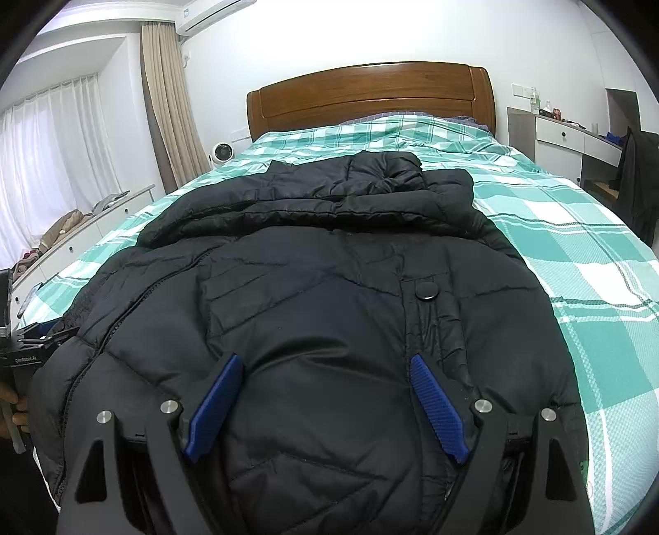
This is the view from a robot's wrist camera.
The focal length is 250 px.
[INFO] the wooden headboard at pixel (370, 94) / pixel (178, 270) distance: 1757 millimetres
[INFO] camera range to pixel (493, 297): 125 millimetres
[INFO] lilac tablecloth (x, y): not in frame
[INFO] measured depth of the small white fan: 1972 millimetres
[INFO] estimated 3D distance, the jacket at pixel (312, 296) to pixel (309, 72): 2039 millimetres
